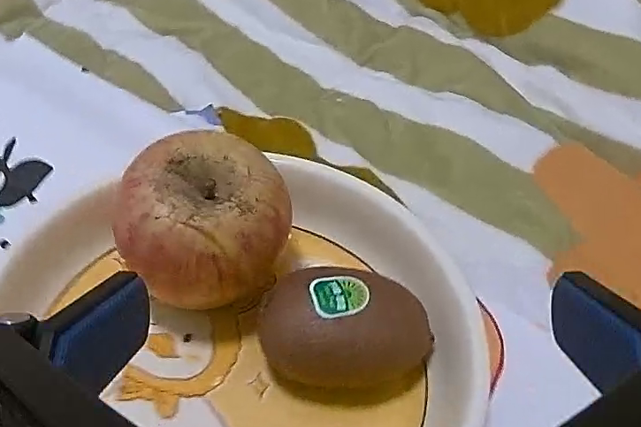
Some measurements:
- Sweeping your eyes across the image from left to right, which do you reach first, the kiwi or the apple?
1: the apple
2: the kiwi
- 1
- If my eyes are on the kiwi and I'm where the camera is, should I glance left or right to spot the apple?
1: right
2: left
- 2
